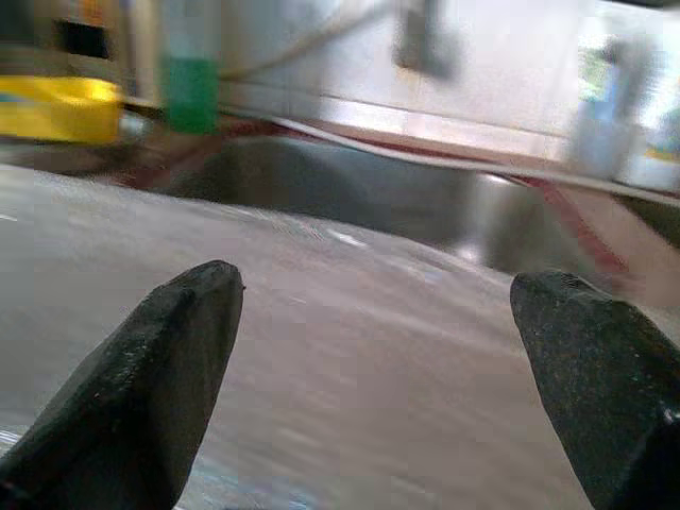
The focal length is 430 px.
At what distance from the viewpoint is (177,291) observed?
77mm

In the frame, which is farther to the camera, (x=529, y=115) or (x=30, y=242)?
(x=529, y=115)

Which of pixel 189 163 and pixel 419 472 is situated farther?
pixel 189 163

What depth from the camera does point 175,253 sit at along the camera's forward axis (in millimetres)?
235

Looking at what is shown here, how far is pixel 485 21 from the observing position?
56.9cm

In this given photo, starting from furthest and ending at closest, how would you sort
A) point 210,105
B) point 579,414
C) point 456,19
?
point 456,19
point 210,105
point 579,414

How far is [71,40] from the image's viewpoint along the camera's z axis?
478mm

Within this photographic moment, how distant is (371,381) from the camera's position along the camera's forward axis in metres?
0.170

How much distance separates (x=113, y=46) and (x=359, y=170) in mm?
326

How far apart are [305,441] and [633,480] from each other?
10.5 centimetres

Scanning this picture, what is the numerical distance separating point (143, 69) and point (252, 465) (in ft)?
1.578

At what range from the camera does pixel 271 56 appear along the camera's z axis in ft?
2.054

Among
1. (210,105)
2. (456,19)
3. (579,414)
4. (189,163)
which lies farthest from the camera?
(456,19)

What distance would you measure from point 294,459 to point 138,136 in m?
0.376

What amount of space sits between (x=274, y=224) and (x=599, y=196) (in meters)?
0.426

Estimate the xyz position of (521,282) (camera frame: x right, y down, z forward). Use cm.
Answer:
(4.3, 0.8, 9.9)

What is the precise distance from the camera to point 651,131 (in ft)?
1.739

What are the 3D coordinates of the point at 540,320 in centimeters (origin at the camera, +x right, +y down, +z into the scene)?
(4.2, 1.5, 8.9)

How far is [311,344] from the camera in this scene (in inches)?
7.22

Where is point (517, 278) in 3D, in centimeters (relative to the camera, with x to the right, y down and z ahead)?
(4.3, 0.7, 10.2)

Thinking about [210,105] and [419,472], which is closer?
[419,472]

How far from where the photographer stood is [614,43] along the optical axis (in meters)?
0.459

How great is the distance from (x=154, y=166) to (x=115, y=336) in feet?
1.262
